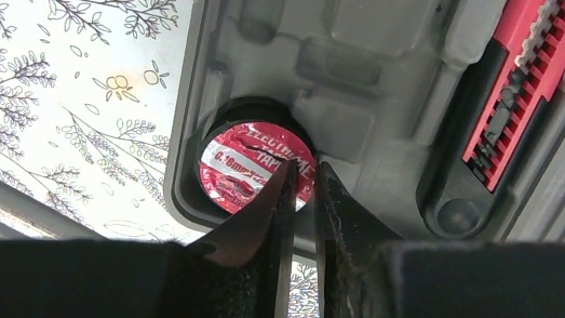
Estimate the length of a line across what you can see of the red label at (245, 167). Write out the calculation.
Real size ~ 4.0 cm
Endpoints: (199, 170), (315, 163)
Apparent size = sqrt((315 - 199)**2 + (170 - 163)**2) = 116 px
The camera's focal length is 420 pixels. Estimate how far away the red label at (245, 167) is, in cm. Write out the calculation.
Depth = focal length * real size / apparent size = 420 * 4.0 / 116 = 14.5 cm
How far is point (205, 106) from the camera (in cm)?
14.7
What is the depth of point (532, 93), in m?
0.127
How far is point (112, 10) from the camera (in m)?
0.154
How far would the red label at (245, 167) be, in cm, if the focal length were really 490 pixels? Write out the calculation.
Depth = focal length * real size / apparent size = 490 * 4.0 / 116 = 16.9 cm
